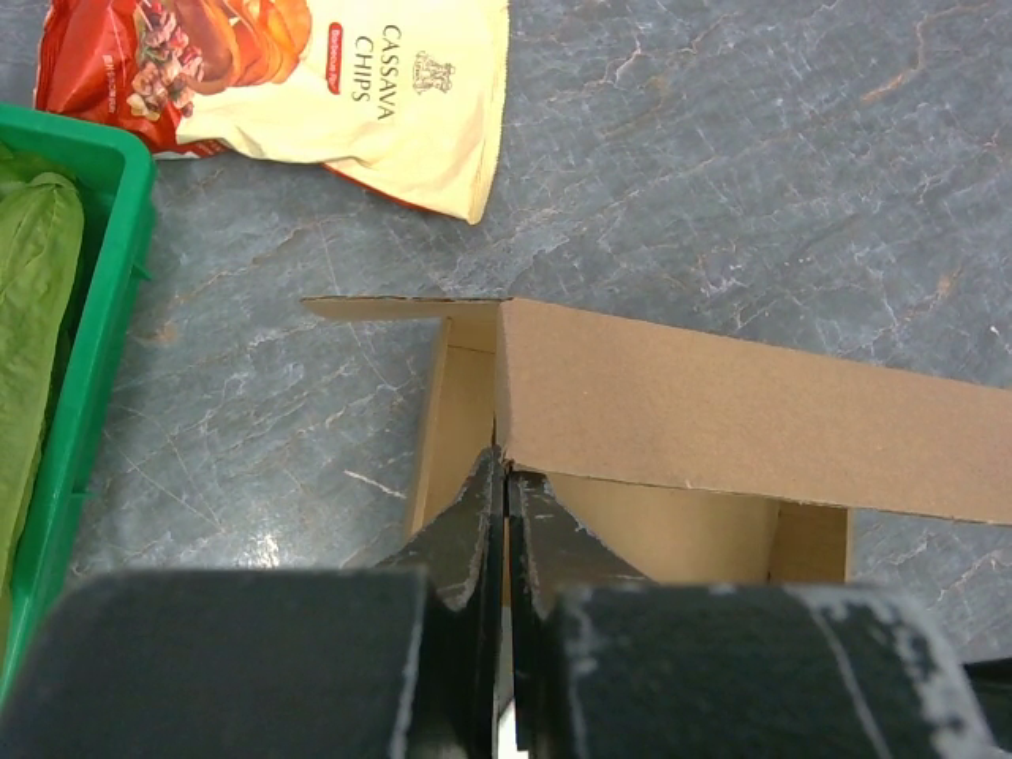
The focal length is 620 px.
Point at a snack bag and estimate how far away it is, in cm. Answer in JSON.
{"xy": [385, 90], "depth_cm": 39.1}
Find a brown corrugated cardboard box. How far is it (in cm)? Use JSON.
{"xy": [718, 457], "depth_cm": 13.8}
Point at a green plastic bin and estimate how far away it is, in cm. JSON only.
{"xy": [111, 162], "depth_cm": 32.4}
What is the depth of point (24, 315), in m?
0.284
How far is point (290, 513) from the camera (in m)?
0.362
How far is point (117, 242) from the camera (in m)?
0.306
